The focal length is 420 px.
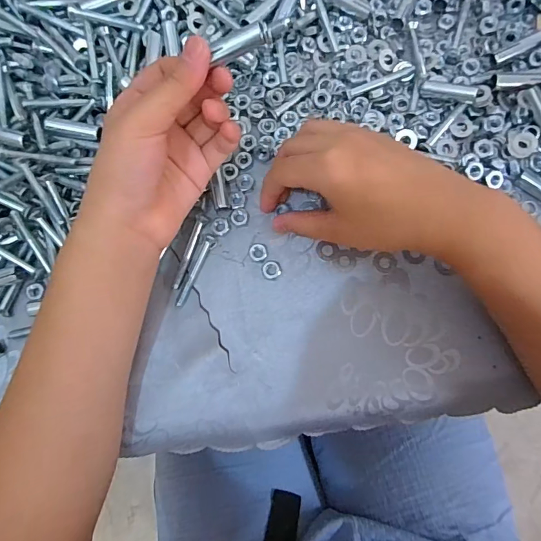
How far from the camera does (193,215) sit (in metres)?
0.31

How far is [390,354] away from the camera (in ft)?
0.96

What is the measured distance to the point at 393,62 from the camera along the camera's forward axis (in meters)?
0.32

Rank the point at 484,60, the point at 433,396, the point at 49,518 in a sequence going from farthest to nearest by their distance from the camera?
the point at 484,60, the point at 433,396, the point at 49,518

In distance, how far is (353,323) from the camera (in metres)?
0.30

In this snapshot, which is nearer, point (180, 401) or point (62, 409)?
point (62, 409)

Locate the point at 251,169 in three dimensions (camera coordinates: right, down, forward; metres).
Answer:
(-0.014, -0.077, 0.317)

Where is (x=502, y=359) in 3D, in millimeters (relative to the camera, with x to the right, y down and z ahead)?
(159, 61, 286)

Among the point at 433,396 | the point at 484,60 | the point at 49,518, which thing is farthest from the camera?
the point at 484,60

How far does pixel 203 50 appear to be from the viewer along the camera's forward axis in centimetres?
21.3

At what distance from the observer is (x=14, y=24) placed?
313mm

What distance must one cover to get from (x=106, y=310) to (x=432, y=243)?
0.19m

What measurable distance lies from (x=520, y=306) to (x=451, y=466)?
28.3cm

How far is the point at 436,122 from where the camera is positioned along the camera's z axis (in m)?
0.31

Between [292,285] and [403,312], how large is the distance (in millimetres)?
82

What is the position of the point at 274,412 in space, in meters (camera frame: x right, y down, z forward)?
(0.002, 0.099, 0.290)

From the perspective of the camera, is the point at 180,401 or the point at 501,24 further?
the point at 501,24

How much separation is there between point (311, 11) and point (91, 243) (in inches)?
9.53

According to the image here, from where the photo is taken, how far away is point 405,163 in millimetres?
243

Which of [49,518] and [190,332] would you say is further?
[190,332]

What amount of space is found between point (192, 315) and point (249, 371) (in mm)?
57

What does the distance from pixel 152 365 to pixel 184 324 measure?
0.119 ft

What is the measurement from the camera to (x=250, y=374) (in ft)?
0.96
